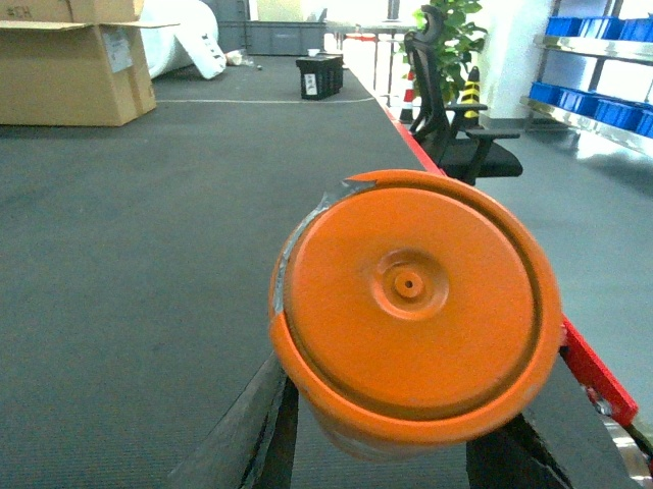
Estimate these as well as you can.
Input: Is the orange cap at [413, 306] or is the spot at pixel [194, 197] the farther one from the camera?
Output: spot at pixel [194, 197]
Input: Depth to the spot at pixel [603, 430], please. In centimetres, please.
Output: 34.3
Input: From where this photo was taken, how far away is the spot at pixel [118, 308] in centimetres?
Output: 45.0
Input: I need the actual distance from the spot at pixel [87, 329] to the orange cap at [413, 306], not the on-screen one. In centimetres, please.
Output: 44.9
